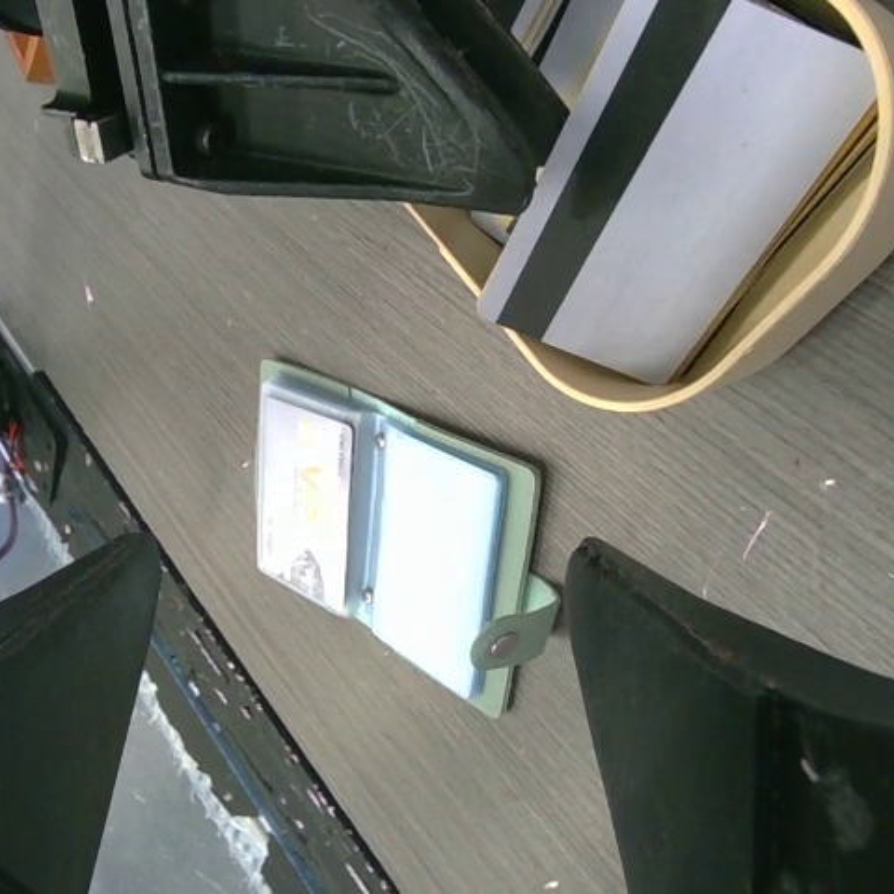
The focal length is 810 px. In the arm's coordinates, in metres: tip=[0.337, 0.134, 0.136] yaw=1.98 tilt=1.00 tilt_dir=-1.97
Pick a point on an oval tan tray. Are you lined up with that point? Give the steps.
Oval tan tray: at (844, 241)
Spot straight below the gripper: (677, 454)
Offset right in the image ≈ 0.048 m
Offset up in the image ≈ 0.058 m
Image right, in the arm's axes = (cos(yaw), sin(yaw)) = (cos(1.98), sin(1.98)) = (-0.398, 0.917)
Image up, in the arm's axes = (-sin(yaw), cos(yaw)) = (-0.917, -0.398)
Move = offset right × image right + offset up × image up = 0.048 × (-0.398, 0.917) + 0.058 × (-0.917, -0.398) = (-0.072, 0.021) m
Goal = tip + move = (0.337, 0.134) + (-0.072, 0.021) = (0.265, 0.155) m
Distance to move = √((-0.072)² + 0.021²) = 0.075 m
Lined up (within 0.02 m)? 0.075 ≥ 0.02, so no
